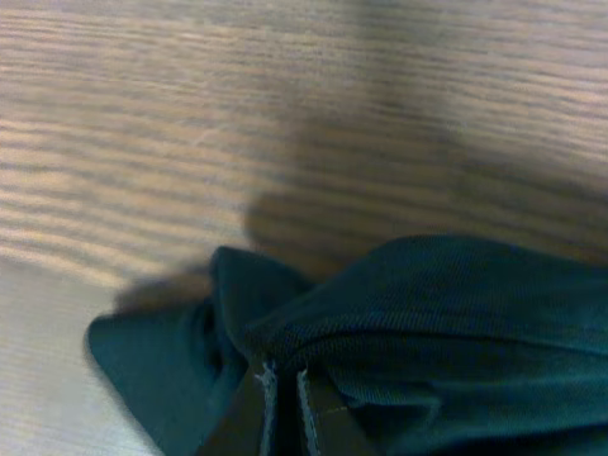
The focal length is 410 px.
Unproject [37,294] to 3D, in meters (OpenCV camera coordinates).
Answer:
(-0.140, 0.035, 0.209)

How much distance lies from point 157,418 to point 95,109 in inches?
6.37

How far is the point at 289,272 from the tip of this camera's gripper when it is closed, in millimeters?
106

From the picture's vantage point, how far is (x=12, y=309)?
0.686 feet

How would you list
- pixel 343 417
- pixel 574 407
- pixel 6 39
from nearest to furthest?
pixel 343 417, pixel 574 407, pixel 6 39

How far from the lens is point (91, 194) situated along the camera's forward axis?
21.1 cm

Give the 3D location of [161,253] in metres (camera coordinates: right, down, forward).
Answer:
(-0.072, 0.013, 0.206)

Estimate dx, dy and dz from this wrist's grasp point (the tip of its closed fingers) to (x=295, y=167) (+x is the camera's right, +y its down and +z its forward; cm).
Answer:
(0.0, -6.4, 11.0)

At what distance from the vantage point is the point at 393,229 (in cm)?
20.1

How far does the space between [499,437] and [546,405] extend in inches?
0.93

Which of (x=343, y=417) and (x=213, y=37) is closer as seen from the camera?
(x=343, y=417)

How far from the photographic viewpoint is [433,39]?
206 mm

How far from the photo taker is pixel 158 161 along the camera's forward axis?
0.210 metres

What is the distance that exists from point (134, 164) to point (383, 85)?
133 mm

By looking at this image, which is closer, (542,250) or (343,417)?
(343,417)

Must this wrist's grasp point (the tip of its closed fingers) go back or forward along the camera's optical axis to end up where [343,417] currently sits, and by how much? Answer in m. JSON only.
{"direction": "back", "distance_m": 0.031}

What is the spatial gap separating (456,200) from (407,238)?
0.030 meters

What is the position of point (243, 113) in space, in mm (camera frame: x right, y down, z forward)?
(-31, -58, 209)

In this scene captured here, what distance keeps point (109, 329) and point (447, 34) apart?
0.734 feet

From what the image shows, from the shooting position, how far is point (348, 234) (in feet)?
0.662

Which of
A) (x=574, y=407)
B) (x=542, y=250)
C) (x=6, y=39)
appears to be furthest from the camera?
(x=6, y=39)

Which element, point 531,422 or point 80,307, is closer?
point 531,422

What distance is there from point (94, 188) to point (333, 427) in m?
0.195

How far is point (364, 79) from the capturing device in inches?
8.13

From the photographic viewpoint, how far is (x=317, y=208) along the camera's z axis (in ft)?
0.667

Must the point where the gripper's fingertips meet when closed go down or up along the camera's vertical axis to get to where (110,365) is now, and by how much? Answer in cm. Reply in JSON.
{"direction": "down", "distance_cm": 3.5}

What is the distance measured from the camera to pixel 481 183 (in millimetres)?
200
